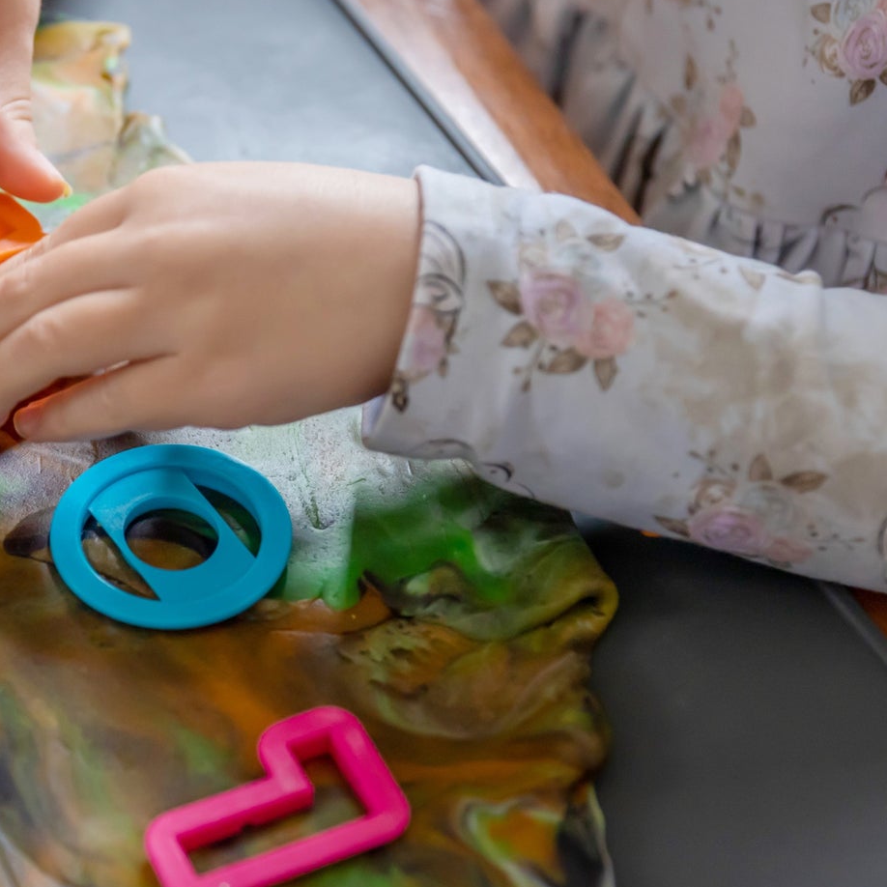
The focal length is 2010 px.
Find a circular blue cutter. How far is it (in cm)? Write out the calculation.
Location: (185, 496)
Opposite edges: (54, 526), (291, 543)
Span in pixels = sqrt((291 - 54)^2 + (543 - 526)^2) = 238 px
Actual span ≈ 4.7 cm
Distance from the camera = focal length * actual span / span in pixels = 2010 * 4.7 / 238 = 39.7 cm
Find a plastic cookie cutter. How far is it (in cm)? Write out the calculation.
Location: (278, 805)
Opposite edges: (158, 878), (382, 760)
Span in pixels = sqrt((382 - 158)^2 + (878 - 760)^2) = 253 px
Actual span ≈ 4.5 cm
Distance from the camera = focal length * actual span / span in pixels = 2010 * 4.5 / 253 = 35.8 cm
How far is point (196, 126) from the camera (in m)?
0.468
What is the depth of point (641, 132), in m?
0.517
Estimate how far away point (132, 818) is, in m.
0.359
